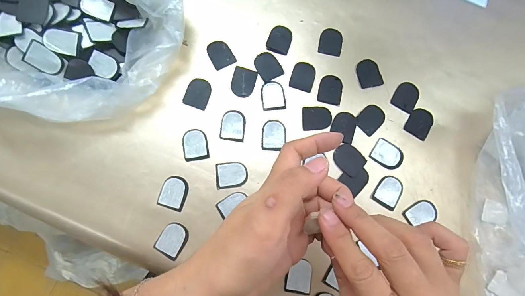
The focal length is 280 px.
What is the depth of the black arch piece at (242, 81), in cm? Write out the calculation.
Opposite edges: (247, 69), (239, 96)
Real size ~ 3.4 cm
Apparent size = sqrt((247 - 239)**2 + (96 - 69)**2) = 28 px
Distance from the camera = focal length * real size / apparent size = 280 * 3.4 / 28 = 34.0 cm
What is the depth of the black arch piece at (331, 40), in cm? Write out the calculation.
Opposite edges: (333, 28), (328, 55)
Real size ~ 3.2 cm
Apparent size = sqrt((333 - 328)**2 + (55 - 28)**2) = 27 px
Distance from the camera = focal length * real size / apparent size = 280 * 3.2 / 27 = 33.2 cm
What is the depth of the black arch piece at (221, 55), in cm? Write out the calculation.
Opposite edges: (214, 41), (226, 66)
Real size ~ 3.3 cm
Apparent size = sqrt((226 - 214)**2 + (66 - 41)**2) = 28 px
Distance from the camera = focal length * real size / apparent size = 280 * 3.3 / 28 = 33.0 cm
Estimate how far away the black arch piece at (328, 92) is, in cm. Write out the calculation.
Opposite edges: (333, 75), (328, 103)
Real size ~ 3.3 cm
Apparent size = sqrt((333 - 328)**2 + (103 - 75)**2) = 28 px
Distance from the camera = focal length * real size / apparent size = 280 * 3.3 / 28 = 33.0 cm
